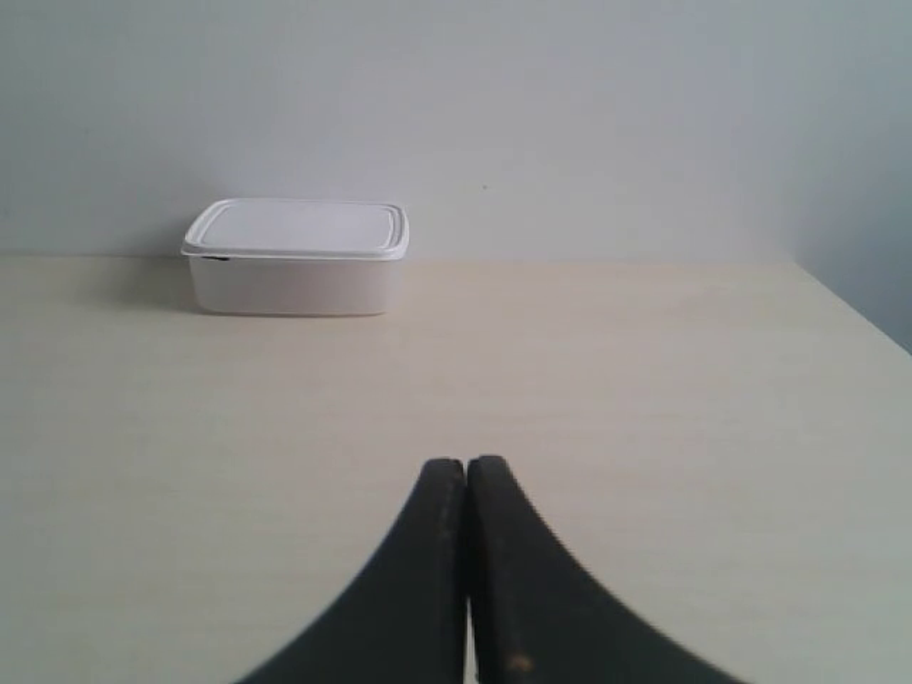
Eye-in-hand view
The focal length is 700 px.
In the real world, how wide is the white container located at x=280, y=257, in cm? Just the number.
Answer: 18
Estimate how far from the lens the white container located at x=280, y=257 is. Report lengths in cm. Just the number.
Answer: 58
